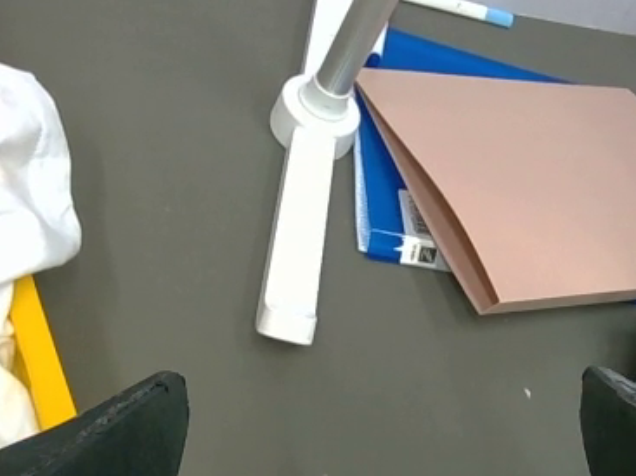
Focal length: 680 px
In camera coordinates, the spot at x=380, y=473 has a depth of 34.5 cm.
Along the camera's viewing axis, the spot at x=319, y=338 is 38.6 cm out.
The Euclidean distance from the spot at x=115, y=0 to the spot at x=617, y=137 measures 41.5 cm.
